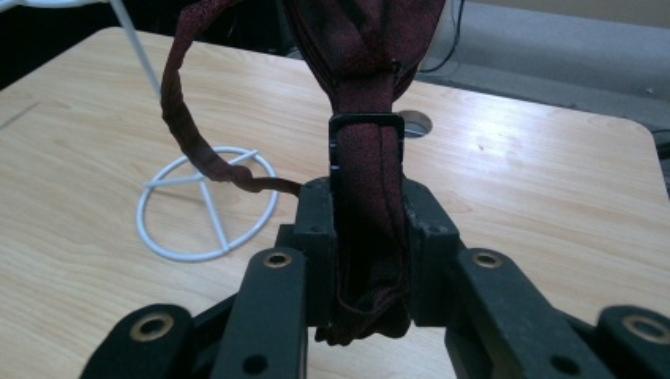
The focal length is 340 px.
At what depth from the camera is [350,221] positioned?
0.09 metres

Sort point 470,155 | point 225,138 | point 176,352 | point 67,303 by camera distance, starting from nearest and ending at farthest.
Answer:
point 176,352 < point 67,303 < point 470,155 < point 225,138

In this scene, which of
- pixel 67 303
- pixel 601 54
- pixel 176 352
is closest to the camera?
pixel 176 352

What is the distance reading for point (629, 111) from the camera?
4.295 feet

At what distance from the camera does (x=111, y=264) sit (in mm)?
297

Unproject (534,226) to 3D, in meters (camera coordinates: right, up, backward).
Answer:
(0.176, -0.033, -0.301)

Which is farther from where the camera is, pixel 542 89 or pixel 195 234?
pixel 542 89

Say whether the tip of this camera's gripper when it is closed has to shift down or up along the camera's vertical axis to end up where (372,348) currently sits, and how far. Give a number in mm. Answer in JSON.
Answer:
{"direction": "down", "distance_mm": 108}

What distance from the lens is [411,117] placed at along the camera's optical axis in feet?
1.35

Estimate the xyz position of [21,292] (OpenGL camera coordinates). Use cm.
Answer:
(-26.1, -8.7, -28.5)

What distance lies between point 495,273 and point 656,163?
0.40m

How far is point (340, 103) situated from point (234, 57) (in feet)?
1.54

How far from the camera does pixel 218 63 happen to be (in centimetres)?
49.3

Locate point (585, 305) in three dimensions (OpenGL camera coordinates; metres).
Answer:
(0.189, -0.088, -0.257)

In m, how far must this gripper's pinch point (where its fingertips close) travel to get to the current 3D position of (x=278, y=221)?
0.21

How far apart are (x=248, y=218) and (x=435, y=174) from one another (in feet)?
0.61

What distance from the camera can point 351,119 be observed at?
87 millimetres

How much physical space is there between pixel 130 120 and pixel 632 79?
1.73 metres

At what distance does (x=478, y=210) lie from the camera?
1.030 feet

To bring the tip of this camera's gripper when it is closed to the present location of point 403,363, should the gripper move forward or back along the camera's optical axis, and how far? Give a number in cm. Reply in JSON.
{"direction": "forward", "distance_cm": 12.6}

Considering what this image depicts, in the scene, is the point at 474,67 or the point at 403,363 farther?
the point at 474,67

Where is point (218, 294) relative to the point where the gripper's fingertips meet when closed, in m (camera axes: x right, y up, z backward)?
(-0.102, -0.078, -0.163)

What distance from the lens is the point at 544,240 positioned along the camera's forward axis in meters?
0.29

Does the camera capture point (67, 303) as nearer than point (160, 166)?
Yes

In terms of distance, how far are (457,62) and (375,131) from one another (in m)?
1.67

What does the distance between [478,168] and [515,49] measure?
138.4 cm

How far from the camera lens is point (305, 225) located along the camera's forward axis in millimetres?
78
